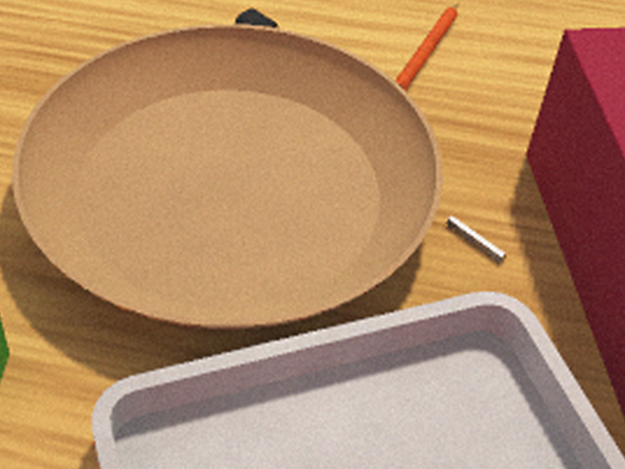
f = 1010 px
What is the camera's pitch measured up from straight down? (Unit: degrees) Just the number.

42

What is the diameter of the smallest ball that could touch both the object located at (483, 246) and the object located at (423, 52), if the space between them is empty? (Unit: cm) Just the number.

8

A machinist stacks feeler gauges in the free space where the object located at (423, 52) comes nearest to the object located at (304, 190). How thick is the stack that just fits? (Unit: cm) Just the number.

2

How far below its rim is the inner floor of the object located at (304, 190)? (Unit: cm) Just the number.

2

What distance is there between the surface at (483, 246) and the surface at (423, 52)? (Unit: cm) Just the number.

13

